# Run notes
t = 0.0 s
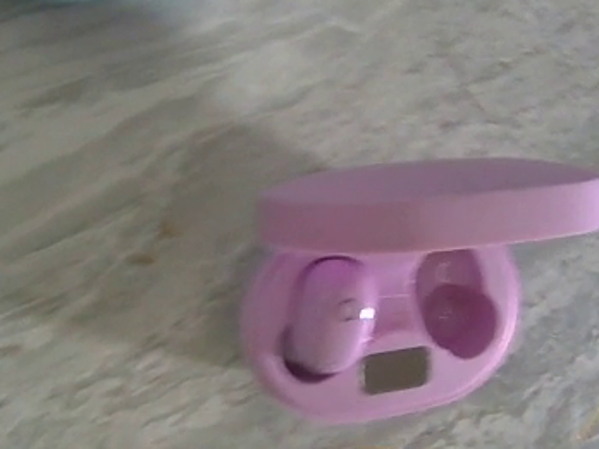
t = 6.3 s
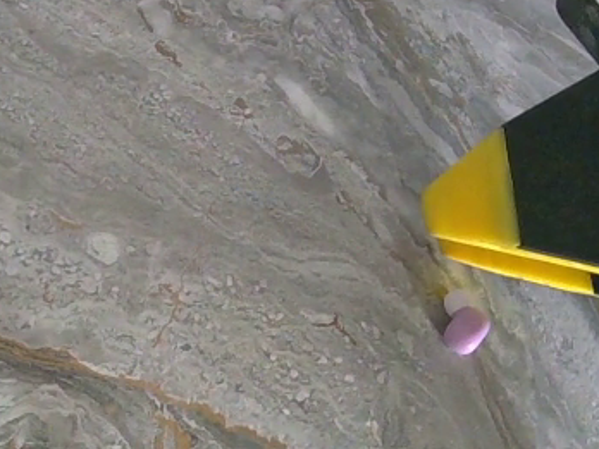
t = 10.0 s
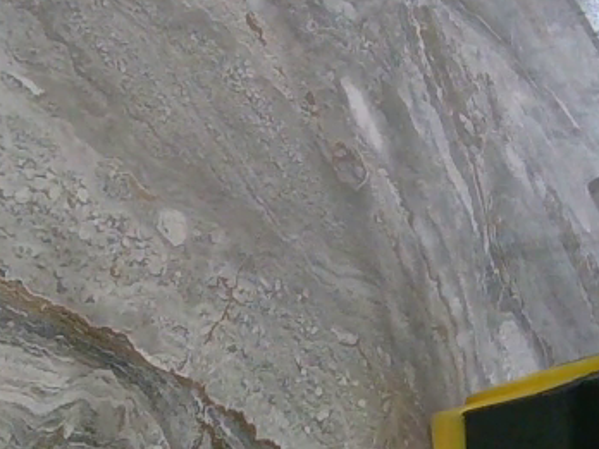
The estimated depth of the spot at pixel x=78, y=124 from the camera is 167 millimeters.
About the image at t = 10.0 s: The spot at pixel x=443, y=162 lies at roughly 321 millimeters from the camera.
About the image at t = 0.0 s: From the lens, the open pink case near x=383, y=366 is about 134 millimeters away.
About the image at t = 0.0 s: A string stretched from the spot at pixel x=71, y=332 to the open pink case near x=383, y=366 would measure 62 millimeters.
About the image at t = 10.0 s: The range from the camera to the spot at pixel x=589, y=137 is 515 millimeters.
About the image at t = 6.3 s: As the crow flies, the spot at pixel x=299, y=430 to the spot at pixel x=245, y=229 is 71 millimeters.
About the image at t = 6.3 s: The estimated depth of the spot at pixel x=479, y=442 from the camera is 272 millimeters.
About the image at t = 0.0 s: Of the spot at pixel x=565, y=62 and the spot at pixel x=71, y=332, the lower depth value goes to the spot at pixel x=71, y=332.
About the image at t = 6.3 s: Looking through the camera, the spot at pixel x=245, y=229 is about 239 millimeters away.
